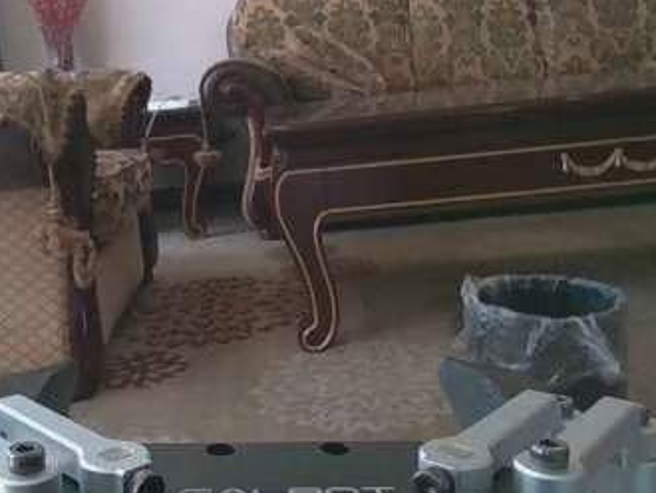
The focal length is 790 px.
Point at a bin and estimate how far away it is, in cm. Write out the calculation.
Pixel: (543, 328)
Edges: (452, 349), (625, 349)
Span in pixels = 625 - 452 = 173 px
Actual span ≈ 22.5 cm
Depth = focal length × actual span / span in pixels = 790 × 22.5 / 173 = 102.7 cm
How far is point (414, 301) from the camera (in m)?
1.977
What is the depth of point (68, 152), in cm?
148.0
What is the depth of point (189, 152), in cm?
289.3
